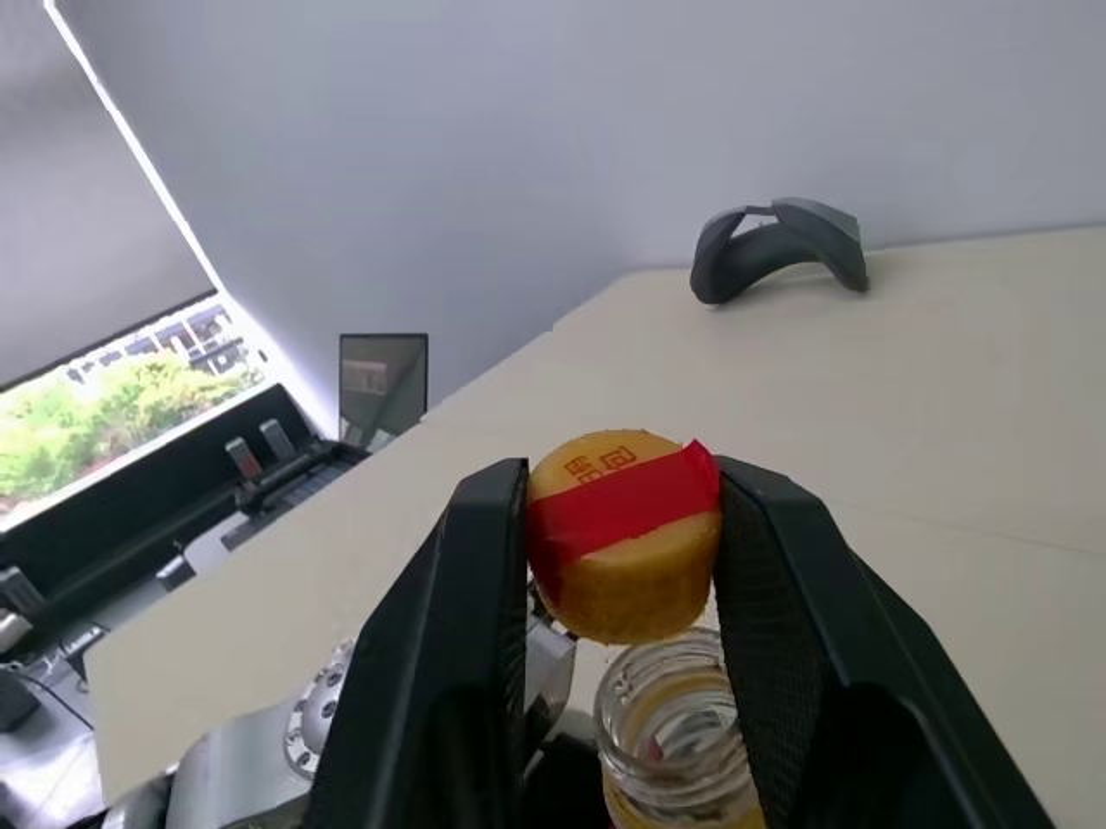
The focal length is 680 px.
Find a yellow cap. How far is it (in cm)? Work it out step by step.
Pixel: (622, 537)
Edge pixels: (624, 430), (624, 643)
Apparent span = 643 - 430 = 213 px
True span ~ 2.9 cm
Distance = focal length * true span / apparent span = 680 * 2.9 / 213 = 9.3 cm
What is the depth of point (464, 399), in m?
0.800
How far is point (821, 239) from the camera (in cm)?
58.2
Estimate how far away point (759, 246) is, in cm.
67.0
